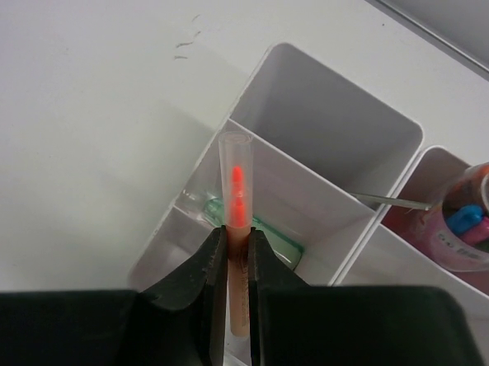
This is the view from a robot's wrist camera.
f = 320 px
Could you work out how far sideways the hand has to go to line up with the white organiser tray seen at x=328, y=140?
Right by 5.7 cm
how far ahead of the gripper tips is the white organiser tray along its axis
8.4 cm
